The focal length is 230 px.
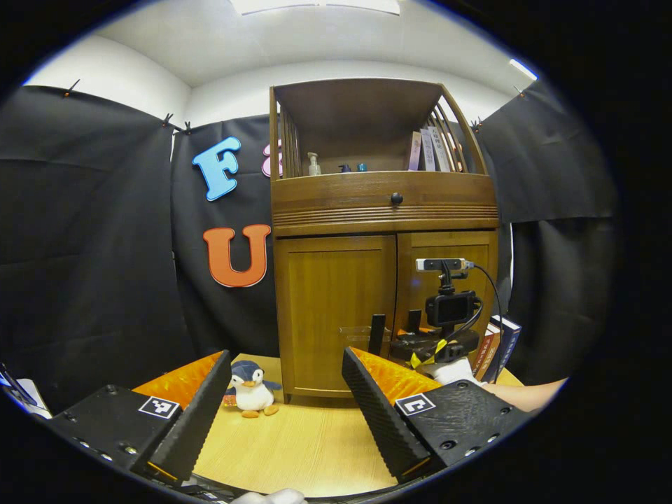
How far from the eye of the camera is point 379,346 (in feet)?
1.49

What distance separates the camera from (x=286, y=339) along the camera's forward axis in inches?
19.22

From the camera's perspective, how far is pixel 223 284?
2.899 feet

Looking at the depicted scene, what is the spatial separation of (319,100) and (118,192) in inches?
32.66

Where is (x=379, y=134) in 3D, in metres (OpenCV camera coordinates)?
(0.197, -0.519, 0.768)

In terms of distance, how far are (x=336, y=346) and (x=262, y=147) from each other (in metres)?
0.94

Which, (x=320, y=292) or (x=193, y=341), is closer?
(x=320, y=292)

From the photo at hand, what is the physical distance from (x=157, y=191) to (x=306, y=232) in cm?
79.3

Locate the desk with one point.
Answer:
(299, 448)

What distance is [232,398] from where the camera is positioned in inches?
17.59

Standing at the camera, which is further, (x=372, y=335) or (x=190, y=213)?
(x=190, y=213)

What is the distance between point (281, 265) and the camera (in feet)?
1.55

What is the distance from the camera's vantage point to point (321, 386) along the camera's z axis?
496 millimetres

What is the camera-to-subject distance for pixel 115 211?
1.680 ft

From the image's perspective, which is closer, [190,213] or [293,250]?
[293,250]

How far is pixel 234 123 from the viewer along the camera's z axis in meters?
0.86

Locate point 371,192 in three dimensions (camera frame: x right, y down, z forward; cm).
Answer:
(7.8, -14.1, 45.4)

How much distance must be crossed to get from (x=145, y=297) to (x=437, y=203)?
3.416ft
